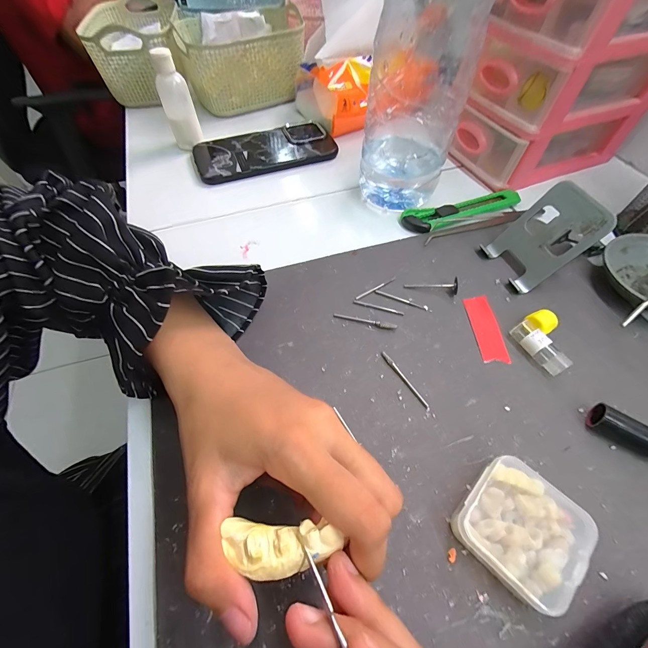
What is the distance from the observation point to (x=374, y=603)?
11.4 cm

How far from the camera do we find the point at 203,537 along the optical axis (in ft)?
0.399

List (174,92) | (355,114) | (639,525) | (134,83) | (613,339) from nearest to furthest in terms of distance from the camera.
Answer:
(639,525) < (613,339) < (174,92) < (355,114) < (134,83)

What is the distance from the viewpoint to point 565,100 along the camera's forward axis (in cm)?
28.2

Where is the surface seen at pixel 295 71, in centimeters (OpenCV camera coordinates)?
(-4.0, -34.9, 42.9)

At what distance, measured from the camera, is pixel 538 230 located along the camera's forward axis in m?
0.266

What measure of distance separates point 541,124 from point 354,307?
255 mm

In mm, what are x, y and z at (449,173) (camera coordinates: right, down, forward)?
(153, -184, 379)

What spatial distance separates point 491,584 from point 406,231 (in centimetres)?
27.7

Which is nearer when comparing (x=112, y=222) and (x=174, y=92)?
(x=112, y=222)

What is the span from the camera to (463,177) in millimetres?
381

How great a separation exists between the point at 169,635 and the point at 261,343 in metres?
0.169

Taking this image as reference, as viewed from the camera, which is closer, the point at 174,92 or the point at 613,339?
the point at 613,339

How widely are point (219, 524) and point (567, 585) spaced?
0.553 feet

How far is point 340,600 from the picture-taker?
111 mm

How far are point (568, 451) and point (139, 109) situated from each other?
632 millimetres

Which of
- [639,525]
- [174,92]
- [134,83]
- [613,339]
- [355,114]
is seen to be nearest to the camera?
[639,525]

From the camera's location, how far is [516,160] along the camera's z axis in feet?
1.065

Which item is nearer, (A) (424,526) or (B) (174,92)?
(A) (424,526)

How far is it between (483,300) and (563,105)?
0.653 ft

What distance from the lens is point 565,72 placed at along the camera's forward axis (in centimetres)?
26.3

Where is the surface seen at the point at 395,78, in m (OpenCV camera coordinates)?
(0.062, -0.215, 0.271)

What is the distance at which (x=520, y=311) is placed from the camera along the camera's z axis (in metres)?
0.258
